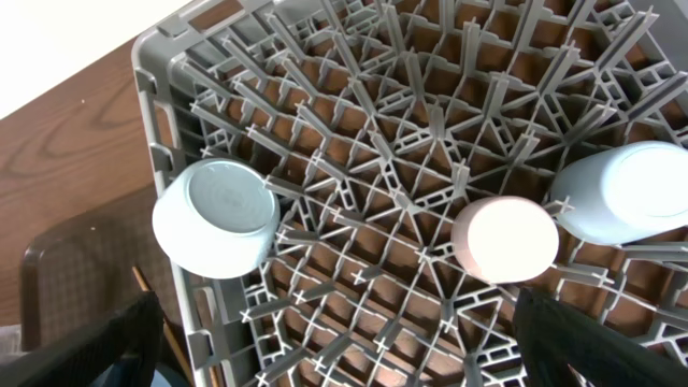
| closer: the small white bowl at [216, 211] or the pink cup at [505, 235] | The pink cup. |
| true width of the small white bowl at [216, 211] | 10.3 centimetres. |
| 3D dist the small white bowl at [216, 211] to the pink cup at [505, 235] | 22.8 centimetres. |
